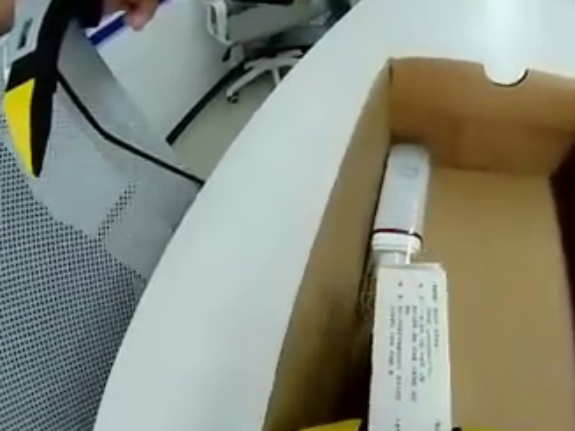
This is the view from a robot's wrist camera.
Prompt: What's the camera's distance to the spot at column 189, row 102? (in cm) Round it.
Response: About 197 centimeters

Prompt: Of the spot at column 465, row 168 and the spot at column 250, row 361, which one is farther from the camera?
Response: The spot at column 465, row 168

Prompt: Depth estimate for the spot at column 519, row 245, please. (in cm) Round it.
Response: About 20 centimeters

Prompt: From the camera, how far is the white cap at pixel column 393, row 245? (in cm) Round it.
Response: About 19 centimeters

